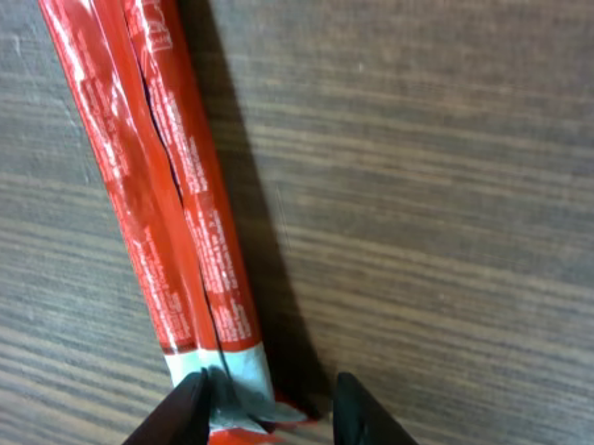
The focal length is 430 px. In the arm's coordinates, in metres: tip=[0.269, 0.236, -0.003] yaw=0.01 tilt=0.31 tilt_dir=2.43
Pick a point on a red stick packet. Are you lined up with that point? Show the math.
Red stick packet: at (160, 165)
Going straight down, the gripper lands at: (272, 388)
Gap right in the image ≈ -0.026 m
Gap up in the image ≈ 0.049 m
Image right, in the arm's axes = (cos(yaw), sin(yaw)) = (cos(0.01), sin(0.01)) = (1.000, 0.010)
Image up, in the arm's axes = (-sin(yaw), cos(yaw)) = (-0.010, 1.000)
Move = gap right · image right + gap up · image up = -0.026 · (1.000, 0.010) + 0.049 · (-0.010, 1.000) = (-0.026, 0.049) m
Target = tip + move = (0.269, 0.236) + (-0.026, 0.049) = (0.243, 0.285) m
Length of the move = √((-0.026)² + 0.049²) = 0.055 m
Lined up (within 0.02 m)? 0.055 ≥ 0.02, so no
